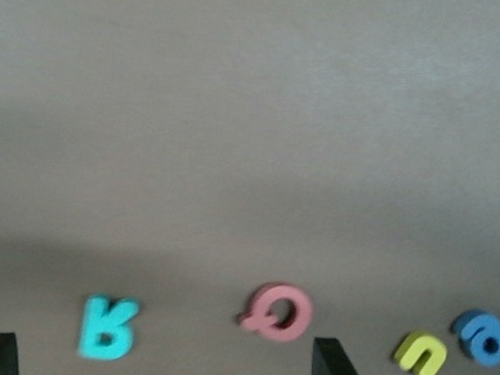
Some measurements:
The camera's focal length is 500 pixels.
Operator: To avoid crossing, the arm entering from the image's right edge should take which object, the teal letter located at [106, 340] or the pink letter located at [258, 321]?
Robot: the pink letter
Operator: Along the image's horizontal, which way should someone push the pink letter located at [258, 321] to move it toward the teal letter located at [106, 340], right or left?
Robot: left
